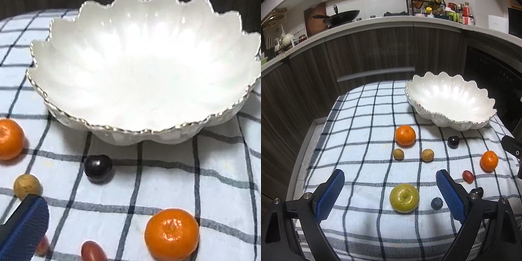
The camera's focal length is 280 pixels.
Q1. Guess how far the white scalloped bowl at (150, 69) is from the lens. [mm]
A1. 375 mm

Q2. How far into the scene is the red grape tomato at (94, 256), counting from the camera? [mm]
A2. 212 mm

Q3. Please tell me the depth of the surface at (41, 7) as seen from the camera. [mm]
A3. 866 mm

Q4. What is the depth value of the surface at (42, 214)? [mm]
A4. 110 mm

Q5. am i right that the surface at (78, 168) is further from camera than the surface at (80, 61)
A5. no

